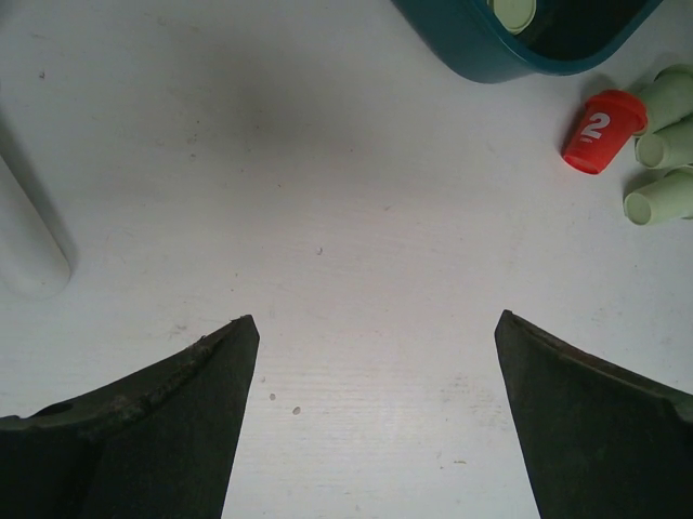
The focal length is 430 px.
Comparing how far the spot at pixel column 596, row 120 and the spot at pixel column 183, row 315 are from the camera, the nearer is the spot at pixel column 183, row 315.
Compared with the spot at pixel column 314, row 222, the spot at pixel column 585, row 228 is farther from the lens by 6 cm.
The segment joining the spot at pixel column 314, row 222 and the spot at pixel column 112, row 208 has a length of 10 cm.
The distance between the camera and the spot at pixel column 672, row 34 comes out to 28 cm.
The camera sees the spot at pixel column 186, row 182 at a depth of 21 cm.
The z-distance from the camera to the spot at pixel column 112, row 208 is 20 cm.
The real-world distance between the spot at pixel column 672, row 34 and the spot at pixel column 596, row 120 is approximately 10 cm.
